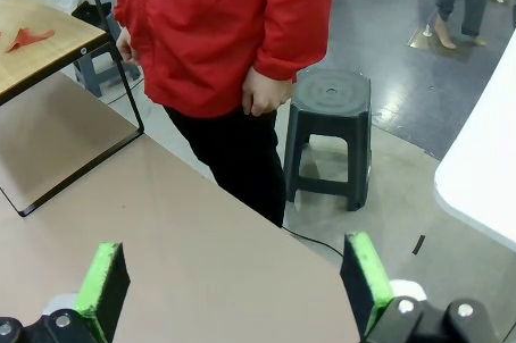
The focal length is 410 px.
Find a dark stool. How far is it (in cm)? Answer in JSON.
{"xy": [332, 103], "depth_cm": 127.3}
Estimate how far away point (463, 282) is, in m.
1.079
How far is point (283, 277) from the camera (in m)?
0.378
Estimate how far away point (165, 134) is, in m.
1.898
